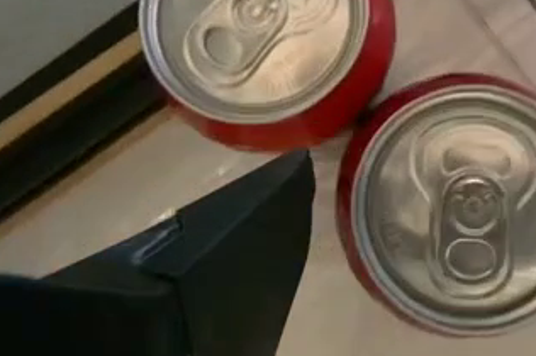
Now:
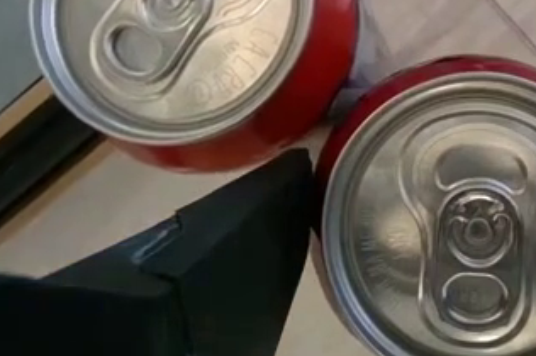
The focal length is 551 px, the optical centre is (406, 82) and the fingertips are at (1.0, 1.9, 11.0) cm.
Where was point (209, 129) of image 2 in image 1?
[275, 114]
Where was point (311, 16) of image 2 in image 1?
[365, 31]
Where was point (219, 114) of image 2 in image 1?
[285, 103]
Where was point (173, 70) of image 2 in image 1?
[251, 65]
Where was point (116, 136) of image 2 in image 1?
[200, 113]
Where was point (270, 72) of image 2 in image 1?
[328, 73]
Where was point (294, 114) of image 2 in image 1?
[340, 109]
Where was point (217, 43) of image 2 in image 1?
[289, 47]
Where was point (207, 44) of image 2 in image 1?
[281, 47]
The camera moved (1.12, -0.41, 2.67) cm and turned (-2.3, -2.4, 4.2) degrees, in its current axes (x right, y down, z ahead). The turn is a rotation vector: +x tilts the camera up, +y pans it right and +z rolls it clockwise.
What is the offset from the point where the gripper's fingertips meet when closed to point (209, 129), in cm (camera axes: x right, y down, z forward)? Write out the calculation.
Same point in image 1: (275, 114)
Lens distortion: small
Corrected for the turn = (275, 114) rotated by (2.3, 2.4, -4.2) degrees = (301, 100)
Disparity in x = 301 - 209 = 92 px
Pixels from centre = 301 - 406 = -105 px
Depth = (focal length * move right - pixels from centre * move ahead) / disparity = (551 * 1.12 - (-105) * 2.67) / 92 = (617.12 - (-280.35)) / 92 = 897.47 / 92 = 9.8 cm
Right of the camera = (x - centre x) * depth / focal length = (209 - 406) * 9.8 / 551 = -3.5 cm
Down from the camera = (y - centre y) * depth / focal length = (129 - 82) * 9.8 / 551 = 0.8 cm
Offset = (right, down, depth) - fingertips = (-3.5, 0.8, 9.8) - (1.0, 1.9, 11.0) = (-4.5, -1.1, -1.2) cm
Between the fingers? maybe
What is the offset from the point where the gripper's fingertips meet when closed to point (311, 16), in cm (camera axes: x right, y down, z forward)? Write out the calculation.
Same point in image 1: (365, 31)
Lens distortion: small
Corrected for the turn = (365, 31) rotated by (2.3, 2.4, -4.2) degrees = (384, 11)
Disparity in x = 384 - 311 = 73 px
Pixels from centre = 384 - 406 = -22 px
Depth = (focal length * move right - pixels from centre * move ahead) / disparity = (551 * 1.12 - (-22) * 2.67) / 73 = (617.12 - (-58.74)) / 73 = 675.86 / 73 = 9.3 cm
Right of the camera = (x - centre x) * depth / focal length = (311 - 406) * 9.3 / 551 = -1.6 cm
Down from the camera = (y - centre y) * depth / focal length = (16 - 82) * 9.3 / 551 = -1.1 cm
Offset = (right, down, depth) - fingertips = (-1.6, -1.1, 9.3) - (1.0, 1.9, 11.0) = (-2.6, -3.0, -1.7) cm
Between the fingers? no
